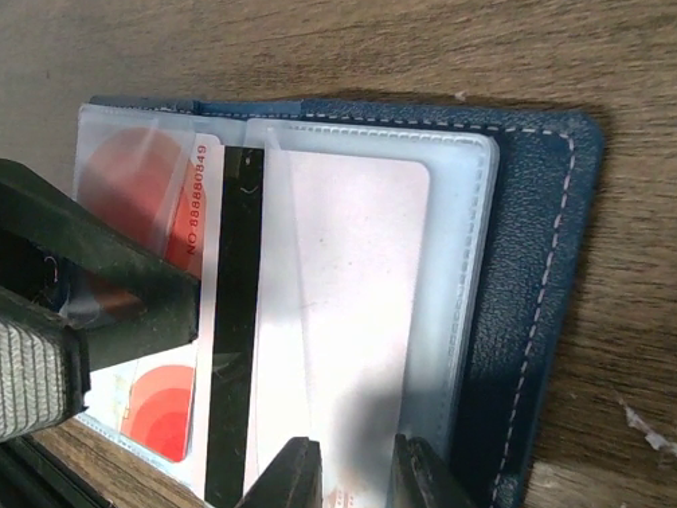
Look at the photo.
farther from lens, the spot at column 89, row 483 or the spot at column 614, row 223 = The spot at column 89, row 483
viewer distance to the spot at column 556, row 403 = 8.4 cm
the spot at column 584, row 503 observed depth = 8.1 cm
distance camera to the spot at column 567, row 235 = 8.1 cm
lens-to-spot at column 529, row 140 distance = 8.4 cm
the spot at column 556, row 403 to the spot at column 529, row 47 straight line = 5.9 cm
